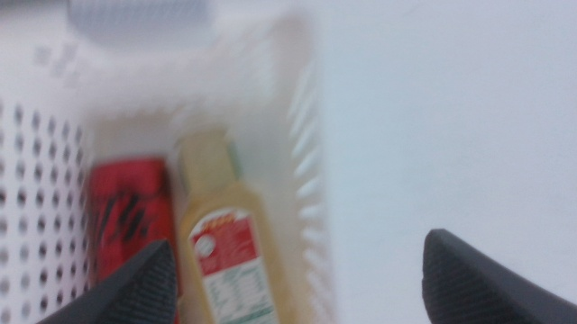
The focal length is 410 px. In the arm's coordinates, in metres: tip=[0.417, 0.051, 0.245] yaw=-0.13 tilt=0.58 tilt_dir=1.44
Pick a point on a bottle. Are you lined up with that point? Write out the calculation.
Bottle: at (225, 235)
Going straight down, the gripper lands at: (298, 250)
Offset right in the picture ≈ -0.047 m
Offset up in the picture ≈ 0.013 m
Picture right, in the arm's axes = (cos(yaw), sin(yaw)) = (cos(-0.13), sin(-0.13)) = (0.992, -0.130)
Picture up, in the arm's axes = (-sin(yaw), cos(yaw)) = (0.130, 0.992)
Move = offset right · picture right + offset up · picture up = -0.047 · (0.992, -0.130) + 0.013 · (0.130, 0.992) = (-0.045, 0.019) m
Goal = tip + move = (0.417, 0.051) + (-0.045, 0.019) = (0.372, 0.070) m
Length of the move = √((-0.045)² + 0.019²) = 0.049 m
Lined up (within 0.02 m)? 0.049 ≥ 0.02, so no
